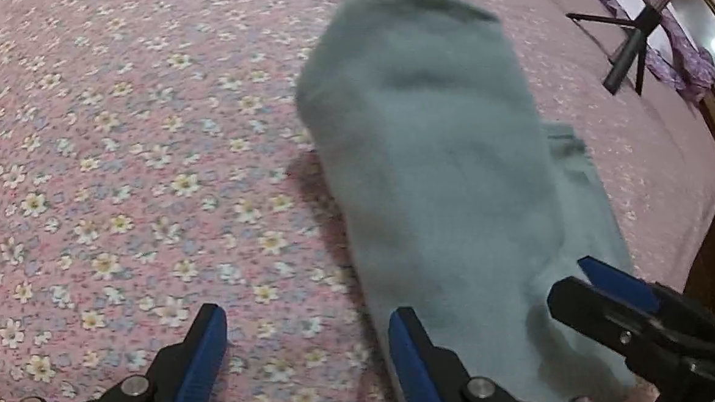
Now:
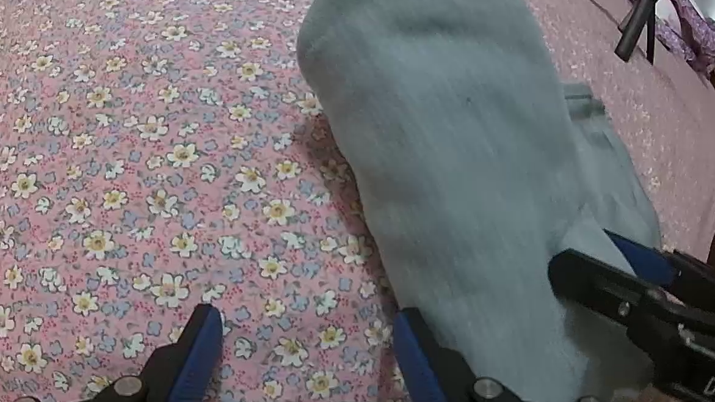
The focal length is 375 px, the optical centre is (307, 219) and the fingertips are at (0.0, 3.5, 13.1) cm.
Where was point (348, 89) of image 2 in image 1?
[340, 137]
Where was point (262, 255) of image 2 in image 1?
[256, 282]
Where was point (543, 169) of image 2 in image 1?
[519, 211]
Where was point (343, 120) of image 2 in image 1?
[334, 165]
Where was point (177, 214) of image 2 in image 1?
[179, 240]
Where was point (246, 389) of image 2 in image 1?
[238, 401]
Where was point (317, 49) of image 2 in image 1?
[314, 98]
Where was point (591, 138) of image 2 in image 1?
[571, 176]
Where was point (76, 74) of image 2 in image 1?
[84, 96]
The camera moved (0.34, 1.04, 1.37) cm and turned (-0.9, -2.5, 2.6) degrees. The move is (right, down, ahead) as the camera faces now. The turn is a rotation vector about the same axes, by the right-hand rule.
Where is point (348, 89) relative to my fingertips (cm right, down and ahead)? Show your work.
In image 1: (340, 137)
Lens distortion: too large to triangulate
Depth by eye ≈ 11.4 cm
Right of the camera ≈ 1.3 cm
Down from the camera ≈ -4.1 cm
Offset = (right, down, depth) - fingertips = (1.3, -4.1, 11.4) - (0.0, 3.5, 13.1) = (1.3, -7.6, -1.7) cm
Would the fingertips close on that exact spot? no
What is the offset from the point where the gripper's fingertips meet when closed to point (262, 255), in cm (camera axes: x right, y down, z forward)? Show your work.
In image 1: (256, 282)
Lens distortion: small
With the camera's turn undone = (256, 282) rotated by (0.9, 2.5, -2.6) degrees = (275, 278)
Parallax in y = 278 - 255 = 23 px
Pixels from centre = 278 - 219 = 59 px
Depth = (focal length * move down - pixels from centre * move ahead) / parallax = (375 * 1.04 - 59 * 1.37) / 23 = (390 - 80.83) / 23 = 309.17 / 23 = 13.4 cm
Right of the camera = (x - centre x) * depth / focal length = (262 - 307) * 13.4 / 375 = -1.6 cm
Down from the camera = (y - centre y) * depth / focal length = (255 - 219) * 13.4 / 375 = 1.3 cm
Offset = (right, down, depth) - fingertips = (-1.6, 1.3, 13.4) - (0.0, 3.5, 13.1) = (-1.6, -2.2, 0.3) cm
Would the fingertips close on that exact spot? no
